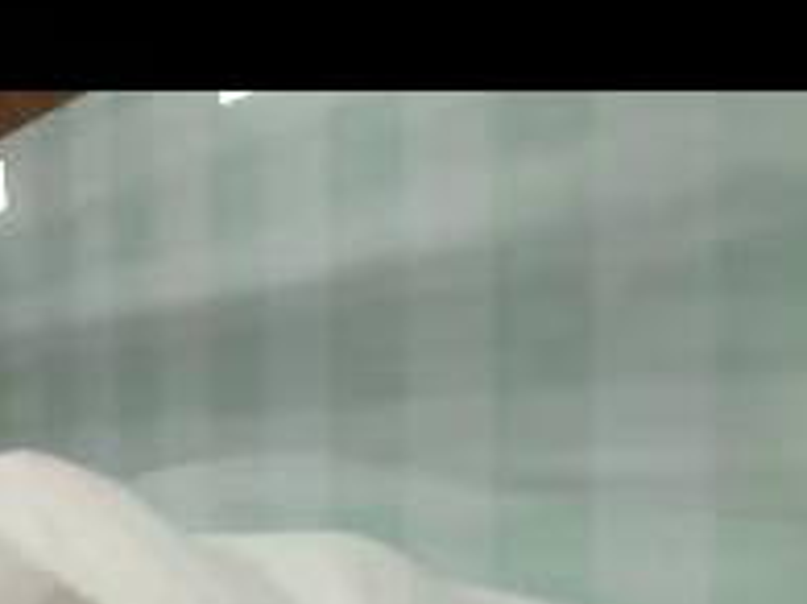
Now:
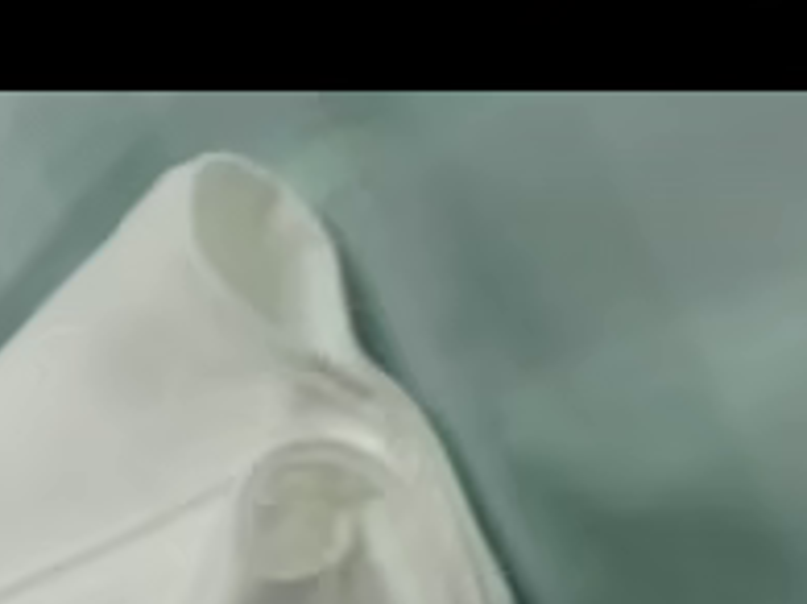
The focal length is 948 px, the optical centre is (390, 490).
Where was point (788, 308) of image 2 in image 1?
out of view
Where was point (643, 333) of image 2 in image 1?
out of view
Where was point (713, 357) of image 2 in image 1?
out of view
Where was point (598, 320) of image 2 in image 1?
out of view
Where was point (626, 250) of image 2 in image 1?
out of view
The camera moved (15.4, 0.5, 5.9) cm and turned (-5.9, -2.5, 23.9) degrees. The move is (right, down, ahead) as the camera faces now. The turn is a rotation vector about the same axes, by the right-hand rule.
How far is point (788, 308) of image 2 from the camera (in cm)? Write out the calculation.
Same point in image 1: out of view, so can't triangulate
Estimated depth: about 12.6 cm
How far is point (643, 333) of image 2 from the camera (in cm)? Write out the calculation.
Same point in image 1: out of view, so can't triangulate
Estimated depth: about 14.0 cm
